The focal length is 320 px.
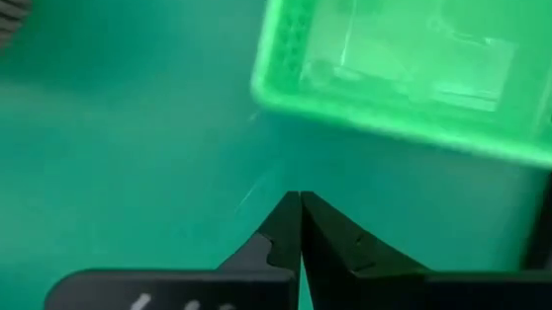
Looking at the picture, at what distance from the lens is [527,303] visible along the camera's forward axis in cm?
3.7

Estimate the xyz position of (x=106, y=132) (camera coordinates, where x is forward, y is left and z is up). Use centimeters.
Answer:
(19.5, 10.4, 1.4)

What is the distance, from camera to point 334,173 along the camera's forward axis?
18.8 cm

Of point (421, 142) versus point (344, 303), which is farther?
point (421, 142)

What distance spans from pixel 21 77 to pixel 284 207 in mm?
201

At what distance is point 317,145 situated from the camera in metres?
0.187

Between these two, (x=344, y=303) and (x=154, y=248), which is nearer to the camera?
(x=344, y=303)

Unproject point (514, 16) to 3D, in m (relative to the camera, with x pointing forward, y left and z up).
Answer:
(0.168, -0.123, 0.072)

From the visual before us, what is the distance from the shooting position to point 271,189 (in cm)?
19.2

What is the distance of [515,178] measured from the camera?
0.597 feet

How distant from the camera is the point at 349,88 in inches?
7.04

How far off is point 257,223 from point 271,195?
0.019 m

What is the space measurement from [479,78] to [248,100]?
12.5 cm

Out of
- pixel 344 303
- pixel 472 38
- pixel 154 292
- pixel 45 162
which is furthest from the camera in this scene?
pixel 45 162

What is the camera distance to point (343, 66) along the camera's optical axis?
0.178 meters

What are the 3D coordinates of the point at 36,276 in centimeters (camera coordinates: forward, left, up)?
(21.1, 16.0, -8.2)

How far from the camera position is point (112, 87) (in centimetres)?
19.1

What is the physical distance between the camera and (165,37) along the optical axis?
0.605 feet

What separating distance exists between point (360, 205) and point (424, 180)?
0.039 meters

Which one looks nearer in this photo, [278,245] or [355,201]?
[278,245]

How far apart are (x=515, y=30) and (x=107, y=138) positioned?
0.775 ft

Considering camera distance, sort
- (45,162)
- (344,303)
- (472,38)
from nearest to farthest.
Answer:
1. (344,303)
2. (472,38)
3. (45,162)

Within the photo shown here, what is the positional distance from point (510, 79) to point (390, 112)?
0.209ft
